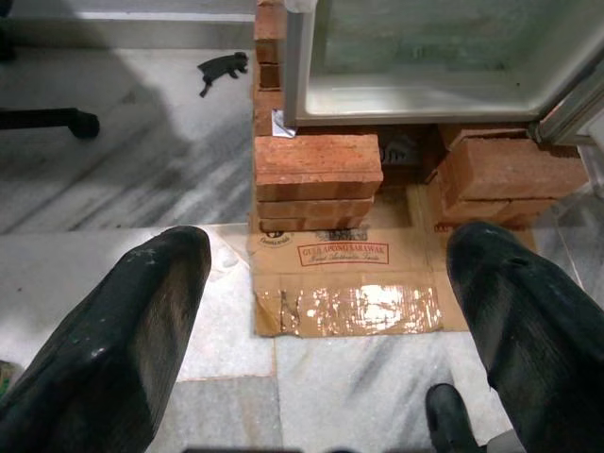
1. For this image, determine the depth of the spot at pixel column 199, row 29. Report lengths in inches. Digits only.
34.6
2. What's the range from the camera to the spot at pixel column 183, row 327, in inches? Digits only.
3.4
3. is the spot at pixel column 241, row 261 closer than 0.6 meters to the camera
no
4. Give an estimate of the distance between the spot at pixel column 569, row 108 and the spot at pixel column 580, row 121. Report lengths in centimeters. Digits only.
2.5
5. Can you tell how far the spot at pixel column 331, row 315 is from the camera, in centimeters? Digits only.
69.8
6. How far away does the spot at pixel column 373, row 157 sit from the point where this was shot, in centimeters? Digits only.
61.0
